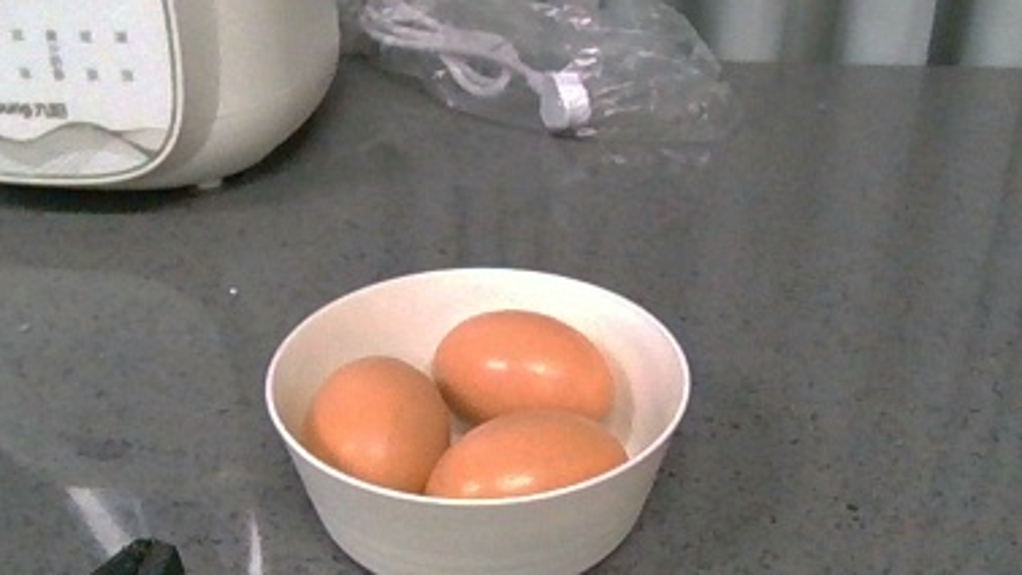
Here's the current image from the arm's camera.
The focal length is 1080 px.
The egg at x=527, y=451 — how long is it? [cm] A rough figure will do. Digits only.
5
